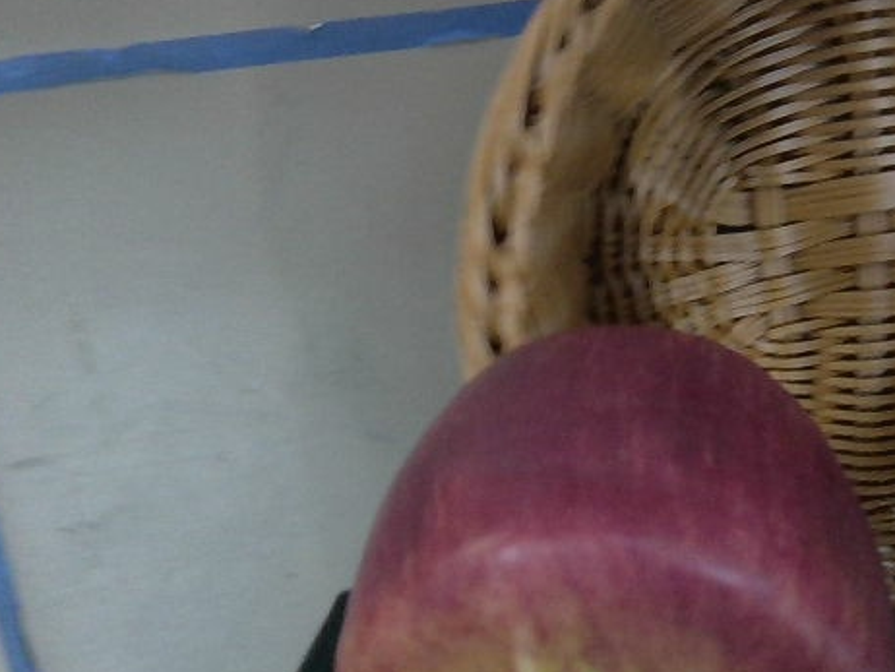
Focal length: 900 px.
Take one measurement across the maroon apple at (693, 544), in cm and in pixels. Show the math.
Actual size ≈ 7.1 cm
Edges: (369, 544), (874, 544)
Size in the image = 874 − 369 = 505 px
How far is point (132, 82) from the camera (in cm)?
24.4
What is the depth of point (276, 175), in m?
0.253
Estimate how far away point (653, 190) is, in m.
0.251
